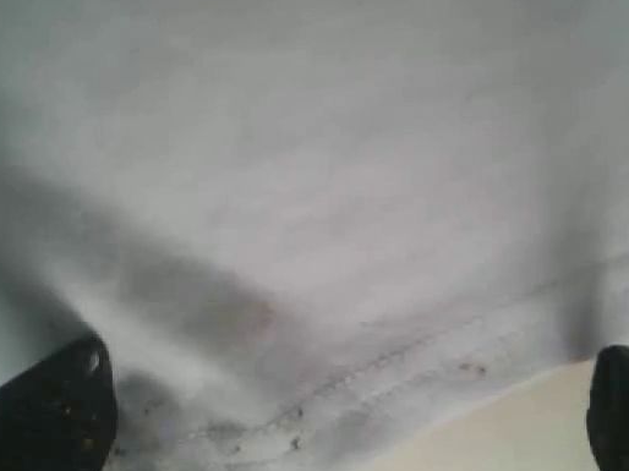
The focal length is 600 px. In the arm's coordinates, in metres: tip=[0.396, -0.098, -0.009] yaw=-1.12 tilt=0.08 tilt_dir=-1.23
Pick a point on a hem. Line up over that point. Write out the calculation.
Hem: at (367, 378)
Where the gripper would land: (344, 338)
Gap right in the picture: about 0.005 m
Gap up in the picture: about -0.010 m
Picture right, in the arm's axes = (cos(yaw), sin(yaw)) = (cos(-1.12), sin(-1.12)) = (0.436, -0.900)
Picture up, in the arm's axes = (-sin(yaw), cos(yaw)) = (0.900, 0.436)
Move = gap right * picture right + gap up * picture up = 0.005 * (0.436, -0.900) + (-0.010) * (0.900, 0.436) = (-0.007, -0.009) m
Goal = tip + move = (0.396, -0.098) + (-0.007, -0.009) = (0.389, -0.107) m
Distance to move = sqrt((-0.007)^2 + (-0.009)^2) = 0.011 m
Lined up before moving (within 0.02 m)? 0.011 < 0.02, so yes
